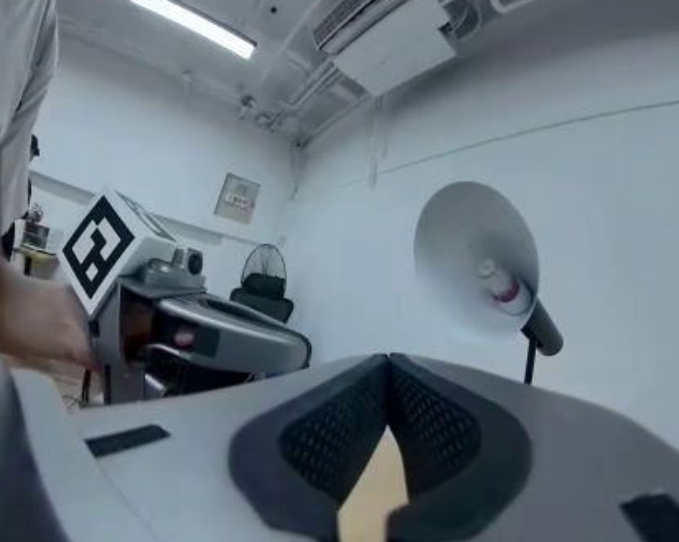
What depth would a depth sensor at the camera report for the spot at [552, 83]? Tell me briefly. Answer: Looks like 0.80 meters.
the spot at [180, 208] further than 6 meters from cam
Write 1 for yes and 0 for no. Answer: 0
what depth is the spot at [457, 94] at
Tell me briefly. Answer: Looks like 1.38 meters.
